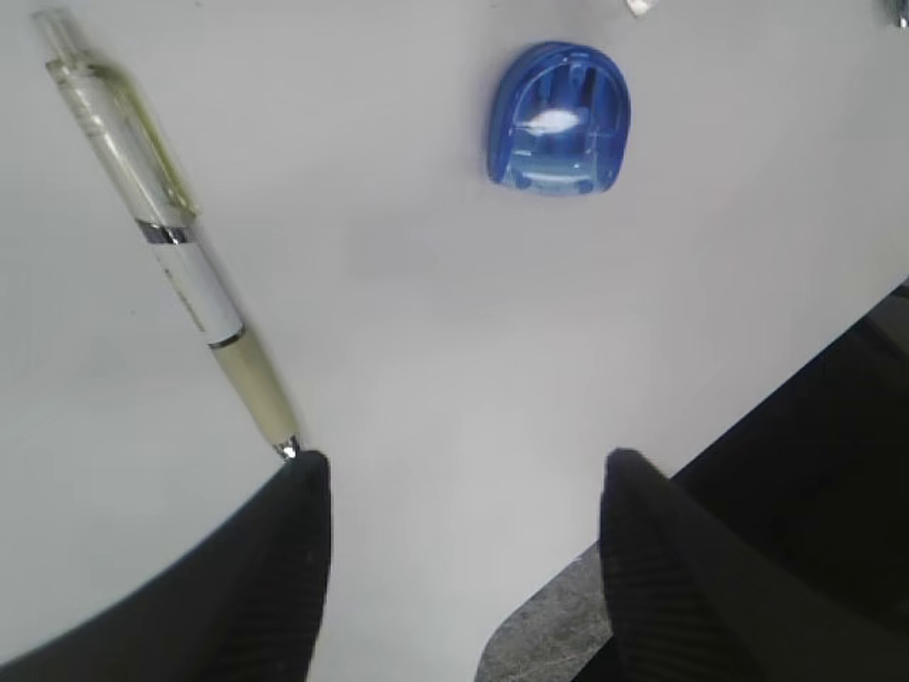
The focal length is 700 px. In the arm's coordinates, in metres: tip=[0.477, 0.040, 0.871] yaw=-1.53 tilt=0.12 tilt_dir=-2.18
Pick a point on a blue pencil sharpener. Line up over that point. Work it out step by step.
Blue pencil sharpener: pixel (557, 120)
Spot straight below the gripper: (431, 275)
Error right in the image: about 0.033 m
Error up in the image: about 0.049 m
Image right, in the arm's axes = (cos(yaw), sin(yaw)) = (cos(-1.53), sin(-1.53)) = (0.041, -0.999)
Image up, in the arm's axes = (-sin(yaw), cos(yaw)) = (0.999, 0.041)
Move = error right * image right + error up * image up = 0.033 * (0.041, -0.999) + 0.049 * (0.999, 0.041) = (0.050, -0.031) m
Goal = tip + move = (0.477, 0.040) + (0.050, -0.031) = (0.527, 0.009) m
Length of the move = sqrt(0.050^2 + (-0.031)^2) = 0.059 m
Lined up already (within 0.02 m)? 0.059 >= 0.02, so no
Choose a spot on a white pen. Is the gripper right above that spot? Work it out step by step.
White pen: pixel (169, 250)
Spot straight below the gripper: (431, 275)
Error right in the image: about -0.073 m
Error up in the image: about 0.014 m
Image right, in the arm's axes = (cos(yaw), sin(yaw)) = (cos(-1.53), sin(-1.53)) = (0.041, -0.999)
Image up, in the arm's axes = (-sin(yaw), cos(yaw)) = (0.999, 0.041)
Move = error right * image right + error up * image up = -0.073 * (0.041, -0.999) + 0.014 * (0.999, 0.041) = (0.011, 0.074) m
Goal = tip + move = (0.477, 0.040) + (0.011, 0.074) = (0.488, 0.114) m
Length of the move = sqrt(0.011^2 + 0.074^2) = 0.075 m
Lined up (within 0.02 m)? 0.075 >= 0.02, so no
